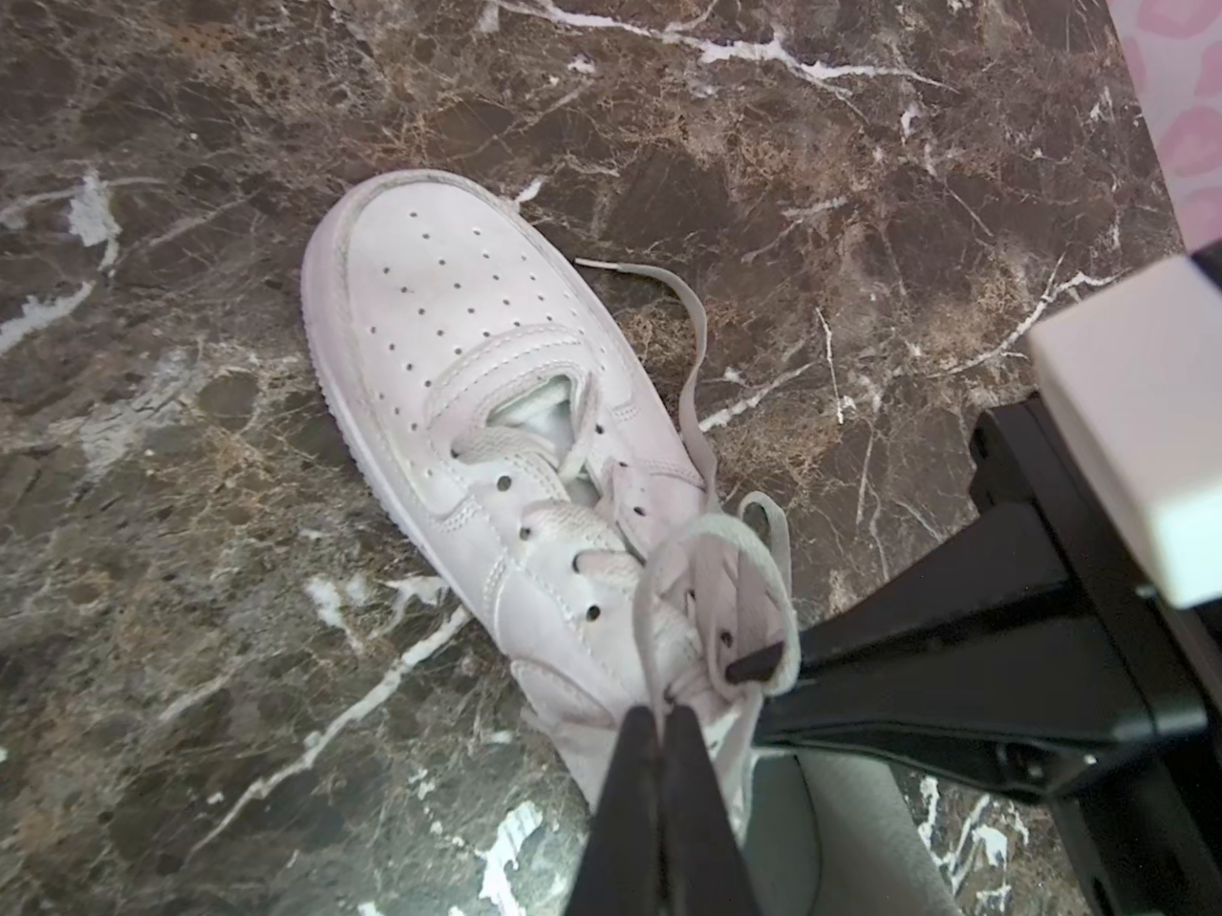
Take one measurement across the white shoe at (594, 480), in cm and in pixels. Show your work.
Physical size ≈ 17.0 cm
Opposite edges: (382, 176), (756, 713)
Size in the image = √((756 - 382)² + (713 - 176)²) = 654 px
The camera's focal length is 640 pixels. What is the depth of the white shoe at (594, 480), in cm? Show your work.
Depth = focal length · physical size / size in the image = 640 · 17.0 / 654 = 16.6 cm
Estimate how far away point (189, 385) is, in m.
0.20
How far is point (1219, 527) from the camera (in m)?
0.07
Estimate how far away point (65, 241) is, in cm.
19.2
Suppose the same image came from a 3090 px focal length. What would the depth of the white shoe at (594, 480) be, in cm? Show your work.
Depth = focal length · physical size / size in the image = 3090 · 17.0 / 654 = 80.3 cm
